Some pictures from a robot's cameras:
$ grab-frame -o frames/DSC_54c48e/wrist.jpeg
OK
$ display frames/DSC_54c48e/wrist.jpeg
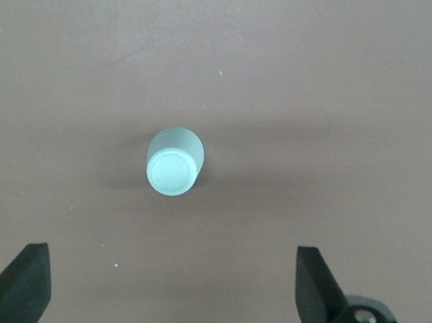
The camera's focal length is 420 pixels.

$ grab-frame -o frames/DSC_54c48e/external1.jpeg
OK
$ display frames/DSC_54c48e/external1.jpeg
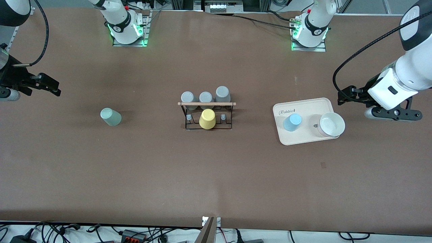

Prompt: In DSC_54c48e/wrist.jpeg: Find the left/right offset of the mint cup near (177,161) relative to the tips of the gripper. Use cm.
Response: 1.8 cm left

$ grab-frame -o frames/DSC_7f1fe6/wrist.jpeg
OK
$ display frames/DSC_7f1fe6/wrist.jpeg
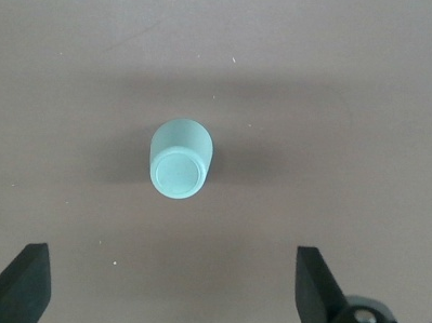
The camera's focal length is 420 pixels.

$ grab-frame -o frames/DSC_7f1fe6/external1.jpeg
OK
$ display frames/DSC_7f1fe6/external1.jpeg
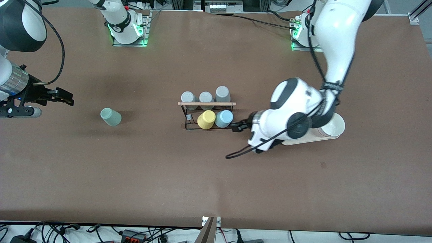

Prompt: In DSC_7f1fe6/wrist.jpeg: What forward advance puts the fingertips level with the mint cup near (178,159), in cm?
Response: approx. 25.2 cm

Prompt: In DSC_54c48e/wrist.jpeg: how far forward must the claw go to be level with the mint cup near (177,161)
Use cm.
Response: approx. 29.9 cm

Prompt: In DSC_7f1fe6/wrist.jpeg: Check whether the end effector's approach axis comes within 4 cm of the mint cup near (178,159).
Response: yes

